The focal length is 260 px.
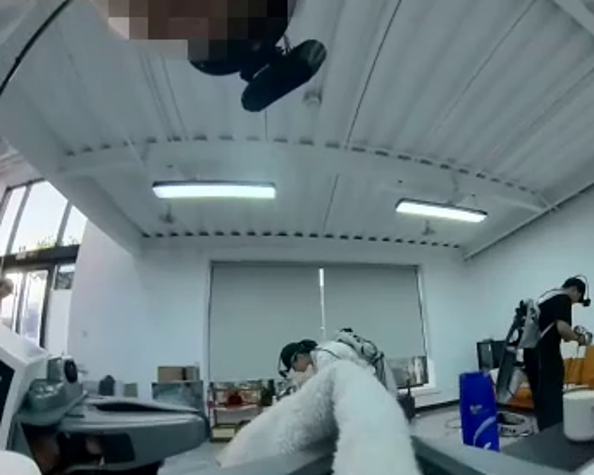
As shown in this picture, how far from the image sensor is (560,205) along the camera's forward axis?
8.008 feet

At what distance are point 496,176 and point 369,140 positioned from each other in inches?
66.33

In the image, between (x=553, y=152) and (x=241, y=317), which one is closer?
(x=553, y=152)

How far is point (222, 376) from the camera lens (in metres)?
3.828

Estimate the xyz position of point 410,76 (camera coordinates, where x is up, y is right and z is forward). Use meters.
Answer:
(1.301, 0.777, 1.834)

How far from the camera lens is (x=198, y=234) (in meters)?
4.501

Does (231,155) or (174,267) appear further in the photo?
(174,267)

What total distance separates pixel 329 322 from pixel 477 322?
286.0 centimetres

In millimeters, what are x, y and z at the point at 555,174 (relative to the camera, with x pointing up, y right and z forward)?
(1038, 3087, 2294)

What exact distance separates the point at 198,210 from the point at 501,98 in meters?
3.738

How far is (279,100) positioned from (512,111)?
2025 millimetres

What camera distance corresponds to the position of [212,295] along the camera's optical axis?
438.8 centimetres

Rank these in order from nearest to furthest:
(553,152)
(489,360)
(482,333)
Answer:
(553,152), (489,360), (482,333)

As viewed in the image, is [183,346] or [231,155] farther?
[183,346]

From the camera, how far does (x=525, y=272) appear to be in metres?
2.922

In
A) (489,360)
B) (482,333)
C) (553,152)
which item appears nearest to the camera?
(553,152)

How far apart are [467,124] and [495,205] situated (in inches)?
68.31

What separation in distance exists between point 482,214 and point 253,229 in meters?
3.346

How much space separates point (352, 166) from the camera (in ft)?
8.617

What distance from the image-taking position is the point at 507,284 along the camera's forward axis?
3287 millimetres

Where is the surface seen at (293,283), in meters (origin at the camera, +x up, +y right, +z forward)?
(-0.767, -0.074, 4.514)

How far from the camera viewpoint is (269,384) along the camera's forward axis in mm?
3728

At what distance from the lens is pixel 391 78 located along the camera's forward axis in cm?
188.6
